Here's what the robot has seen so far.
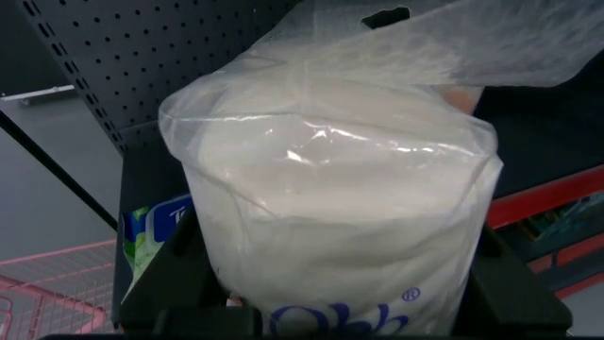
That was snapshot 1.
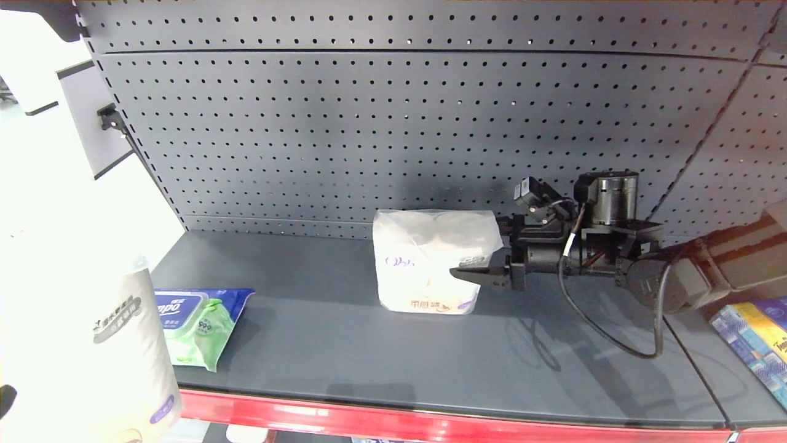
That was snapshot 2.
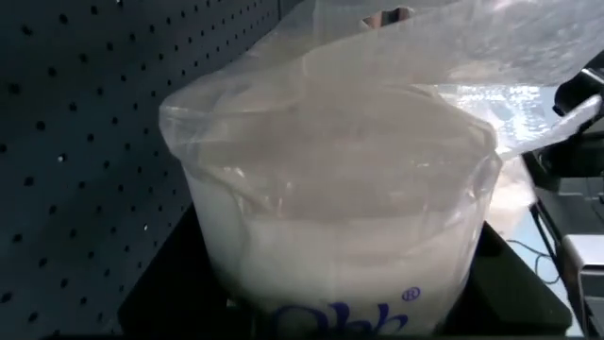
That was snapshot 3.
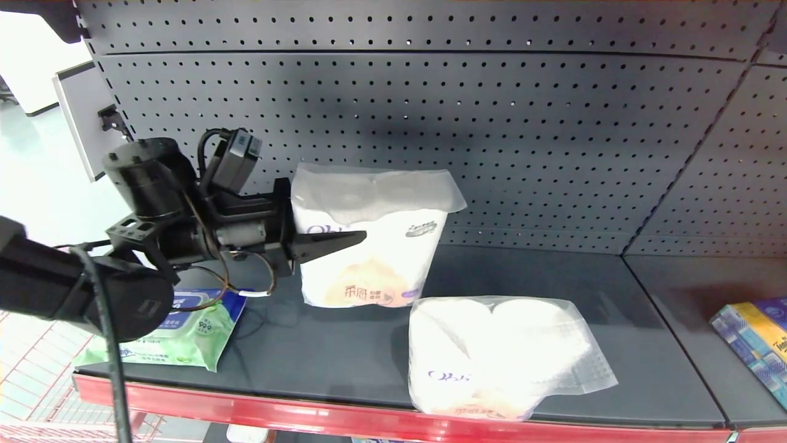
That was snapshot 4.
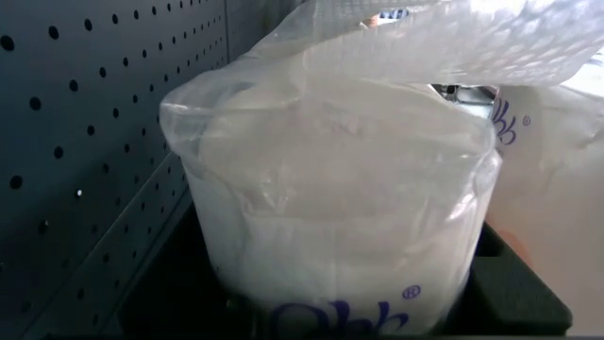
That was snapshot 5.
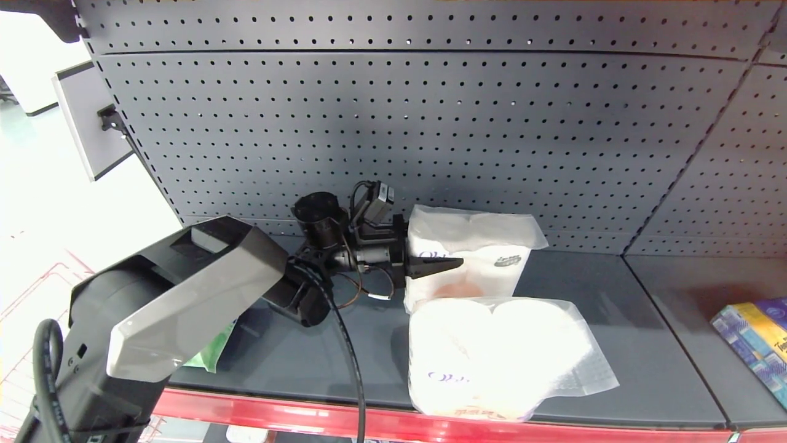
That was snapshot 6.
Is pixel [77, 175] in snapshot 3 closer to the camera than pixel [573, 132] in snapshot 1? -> Yes.
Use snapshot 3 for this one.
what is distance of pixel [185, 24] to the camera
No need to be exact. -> 0.35 m.
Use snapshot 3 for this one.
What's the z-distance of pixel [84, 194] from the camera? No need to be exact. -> 0.25 m.
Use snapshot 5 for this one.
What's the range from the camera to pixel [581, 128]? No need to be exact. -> 0.13 m.
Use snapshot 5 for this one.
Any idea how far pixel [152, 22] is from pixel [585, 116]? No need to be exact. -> 0.26 m.
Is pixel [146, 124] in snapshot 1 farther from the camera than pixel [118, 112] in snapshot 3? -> Yes.
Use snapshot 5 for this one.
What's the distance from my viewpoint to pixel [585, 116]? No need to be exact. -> 0.12 m.
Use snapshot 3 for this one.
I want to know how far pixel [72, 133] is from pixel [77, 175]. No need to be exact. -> 0.03 m.
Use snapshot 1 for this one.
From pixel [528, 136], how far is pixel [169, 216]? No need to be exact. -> 0.55 m.
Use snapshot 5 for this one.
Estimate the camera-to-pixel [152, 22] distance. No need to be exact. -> 0.22 m.
